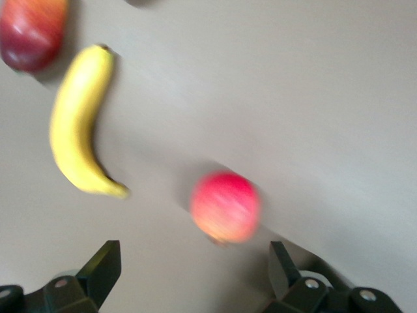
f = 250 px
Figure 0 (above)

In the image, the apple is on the left.
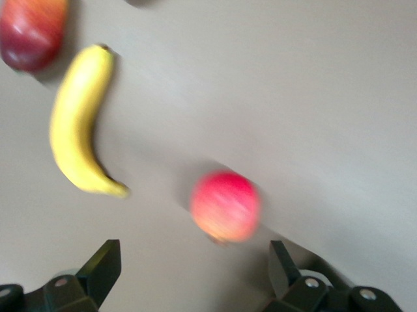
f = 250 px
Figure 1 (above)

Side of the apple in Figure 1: left.
